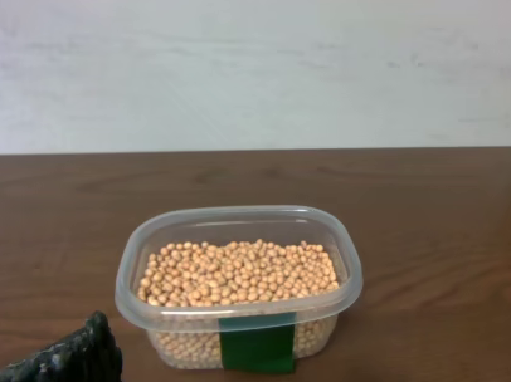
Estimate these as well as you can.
After a 70 millimeters push forward along its pointing axis, is the end effector still shy of the tub at [239, 326]? True or false? Answer: True.
Distance from the end of the fingers to the beans at [234, 270], please. Measure in mm. Answer: 194 millimeters.
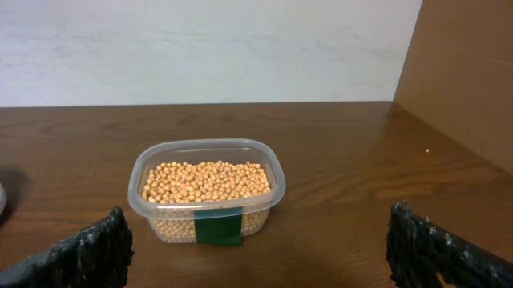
After a 80 millimeters push forward along its pointing axis, is the end effector still shy of the beans? True or false? Answer: True.
